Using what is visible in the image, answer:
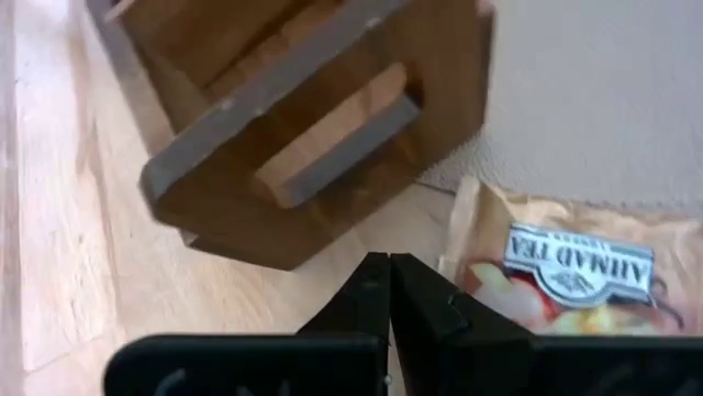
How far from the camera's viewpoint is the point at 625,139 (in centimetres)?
9.1

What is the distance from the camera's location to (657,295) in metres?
0.079

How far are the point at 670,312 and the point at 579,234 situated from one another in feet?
0.079

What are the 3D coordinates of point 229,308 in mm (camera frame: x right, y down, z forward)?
(-40, 35, 112)

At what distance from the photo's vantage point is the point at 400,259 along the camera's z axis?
0.096 meters

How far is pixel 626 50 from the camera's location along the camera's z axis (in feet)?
0.325

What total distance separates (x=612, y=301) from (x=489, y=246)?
0.029 meters

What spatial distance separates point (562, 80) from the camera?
102 millimetres

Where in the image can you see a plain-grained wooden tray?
[330, 121]

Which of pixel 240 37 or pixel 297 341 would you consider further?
pixel 240 37

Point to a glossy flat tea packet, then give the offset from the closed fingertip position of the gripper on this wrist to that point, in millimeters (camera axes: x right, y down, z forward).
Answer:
(571, 276), offset (42, 0, -24)

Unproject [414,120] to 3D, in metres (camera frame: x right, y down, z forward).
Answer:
(0.014, -0.019, 0.083)

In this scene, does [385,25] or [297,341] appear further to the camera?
[385,25]

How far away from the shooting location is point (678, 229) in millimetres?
81

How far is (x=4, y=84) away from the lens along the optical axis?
0.165m

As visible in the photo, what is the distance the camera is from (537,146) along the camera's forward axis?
0.097 metres

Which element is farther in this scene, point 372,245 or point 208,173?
point 372,245

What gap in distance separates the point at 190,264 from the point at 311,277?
44 mm

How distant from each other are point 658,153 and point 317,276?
0.314ft
